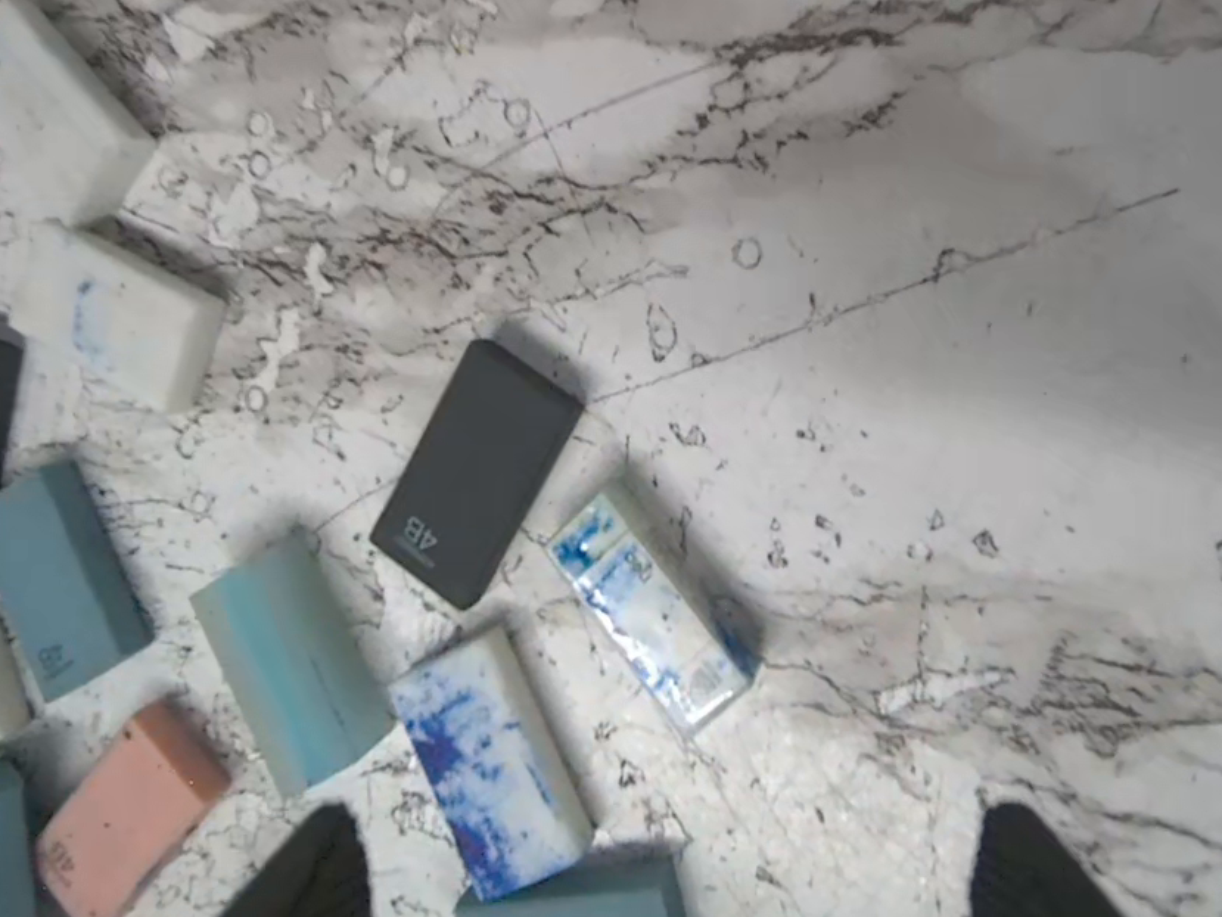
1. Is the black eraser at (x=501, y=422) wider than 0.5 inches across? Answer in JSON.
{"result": true}
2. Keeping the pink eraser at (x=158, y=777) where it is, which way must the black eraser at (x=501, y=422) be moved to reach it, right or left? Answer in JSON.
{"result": "left"}
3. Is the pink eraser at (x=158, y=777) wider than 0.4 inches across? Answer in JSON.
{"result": true}
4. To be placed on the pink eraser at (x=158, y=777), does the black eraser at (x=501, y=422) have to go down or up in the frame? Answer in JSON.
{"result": "down"}
